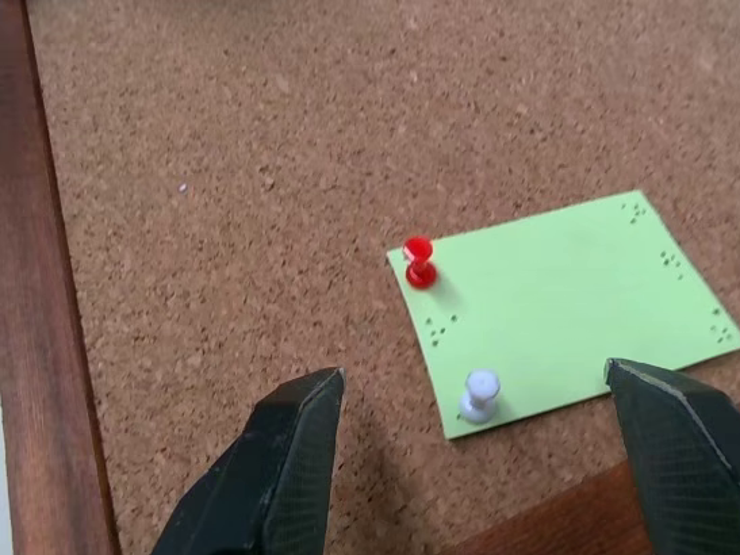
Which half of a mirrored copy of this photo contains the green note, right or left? left
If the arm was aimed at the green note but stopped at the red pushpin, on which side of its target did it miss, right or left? left
